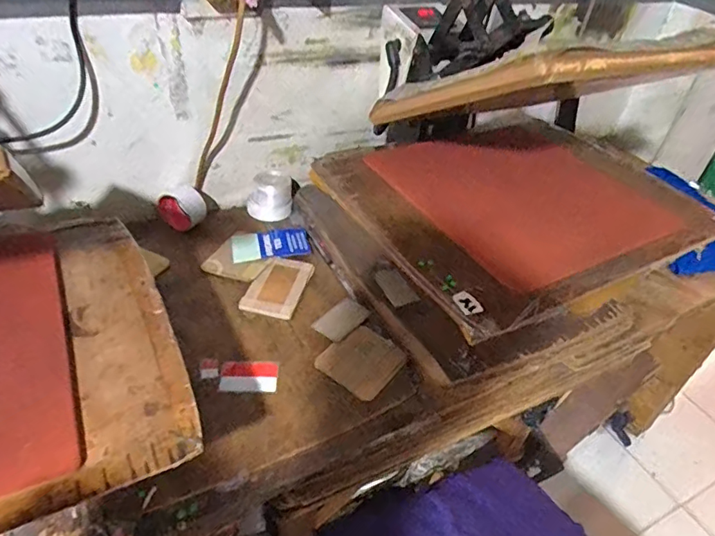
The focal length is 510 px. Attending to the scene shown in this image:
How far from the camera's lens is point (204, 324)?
0.82 metres

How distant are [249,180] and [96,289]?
19.12 inches

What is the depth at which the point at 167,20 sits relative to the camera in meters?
0.83

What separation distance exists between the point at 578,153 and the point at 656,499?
1.23 metres

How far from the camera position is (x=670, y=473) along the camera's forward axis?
66.15 inches

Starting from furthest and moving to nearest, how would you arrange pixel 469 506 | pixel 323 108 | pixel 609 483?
pixel 609 483 → pixel 323 108 → pixel 469 506

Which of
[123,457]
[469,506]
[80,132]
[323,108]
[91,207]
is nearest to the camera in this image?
[123,457]

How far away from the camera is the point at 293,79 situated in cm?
100.0

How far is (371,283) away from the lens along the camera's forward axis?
0.91 metres

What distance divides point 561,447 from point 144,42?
148.2cm

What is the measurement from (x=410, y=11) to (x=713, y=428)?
6.001ft

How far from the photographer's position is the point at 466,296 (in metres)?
0.64

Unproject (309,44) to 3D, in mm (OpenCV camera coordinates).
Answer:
(-91, -428, 974)

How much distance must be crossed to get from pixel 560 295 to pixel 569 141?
1.731 ft

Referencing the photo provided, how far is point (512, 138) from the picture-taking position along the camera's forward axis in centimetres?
107.2

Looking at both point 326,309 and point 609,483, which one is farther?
point 609,483

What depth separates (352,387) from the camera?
0.76m

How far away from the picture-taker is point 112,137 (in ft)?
3.01

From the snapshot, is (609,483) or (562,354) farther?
(609,483)

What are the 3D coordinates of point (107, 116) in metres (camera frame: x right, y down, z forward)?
(-0.431, -0.262, 0.880)

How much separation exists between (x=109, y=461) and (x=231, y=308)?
392 millimetres

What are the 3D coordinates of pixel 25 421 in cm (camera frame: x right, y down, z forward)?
(-31.6, 14.6, 48.5)

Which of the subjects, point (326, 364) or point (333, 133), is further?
point (333, 133)
